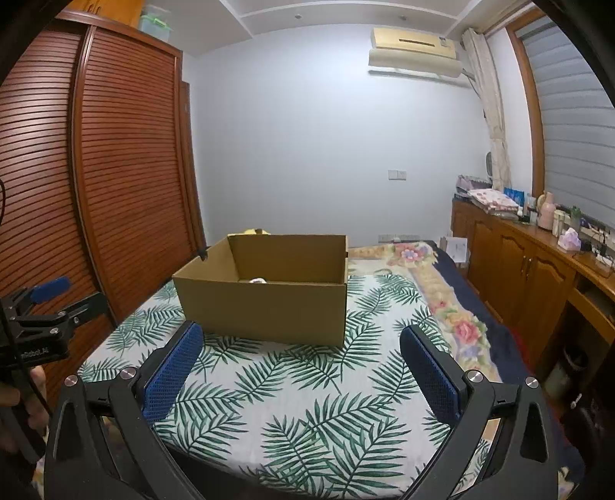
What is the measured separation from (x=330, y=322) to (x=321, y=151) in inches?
76.04

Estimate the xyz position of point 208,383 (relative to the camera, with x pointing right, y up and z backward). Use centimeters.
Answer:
(-15.1, -20.5, -29.9)

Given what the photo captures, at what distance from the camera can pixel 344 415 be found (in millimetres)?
250

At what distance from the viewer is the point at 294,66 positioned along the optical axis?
1.716 metres

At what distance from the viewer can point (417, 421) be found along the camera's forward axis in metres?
0.222

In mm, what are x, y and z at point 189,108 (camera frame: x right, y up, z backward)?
(-1206, 1475, -1913)

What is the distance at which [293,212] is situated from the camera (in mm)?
2249

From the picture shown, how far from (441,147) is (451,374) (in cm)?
236.4

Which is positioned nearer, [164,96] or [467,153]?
[164,96]

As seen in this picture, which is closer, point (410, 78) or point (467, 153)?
point (410, 78)

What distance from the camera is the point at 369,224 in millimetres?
2205

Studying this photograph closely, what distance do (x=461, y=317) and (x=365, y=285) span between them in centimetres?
53.8

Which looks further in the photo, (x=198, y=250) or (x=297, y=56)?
(x=297, y=56)

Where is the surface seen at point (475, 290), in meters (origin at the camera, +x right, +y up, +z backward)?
(1.385, -0.320, -1.578)

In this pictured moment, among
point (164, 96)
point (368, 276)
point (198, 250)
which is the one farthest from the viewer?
point (198, 250)

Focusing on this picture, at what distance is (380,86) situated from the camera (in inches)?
67.20

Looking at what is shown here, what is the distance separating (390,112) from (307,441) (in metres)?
2.281

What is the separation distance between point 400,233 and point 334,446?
2.211m

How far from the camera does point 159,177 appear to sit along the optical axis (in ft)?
3.303

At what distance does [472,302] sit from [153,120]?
174.6 centimetres

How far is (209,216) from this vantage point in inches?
92.91

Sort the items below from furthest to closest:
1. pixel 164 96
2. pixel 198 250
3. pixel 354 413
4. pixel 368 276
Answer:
pixel 198 250 → pixel 164 96 → pixel 368 276 → pixel 354 413

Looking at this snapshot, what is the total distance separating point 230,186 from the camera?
2.215m
